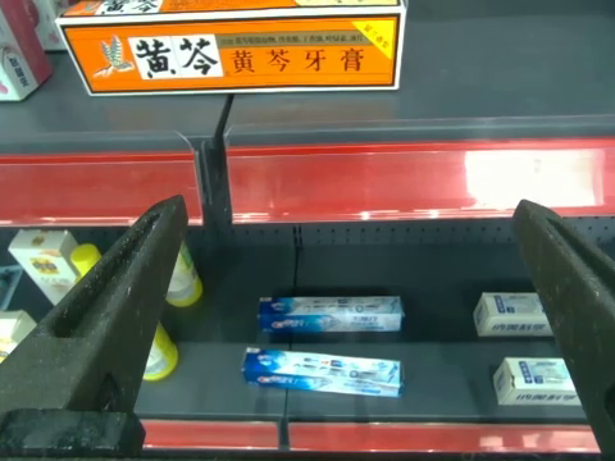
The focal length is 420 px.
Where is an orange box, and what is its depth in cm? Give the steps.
Pixel: (233, 49)
Edges: (73, 60), (401, 46)
Span in the image = √((401 - 73)² + (60 - 46)²) = 328 px
True span ≈ 18.8 cm
Distance from the camera = focal length · true span / span in the image = 420 · 18.8 / 328 = 24.1 cm
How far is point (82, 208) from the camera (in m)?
0.233
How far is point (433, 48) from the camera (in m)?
0.286
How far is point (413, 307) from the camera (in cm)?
62.5
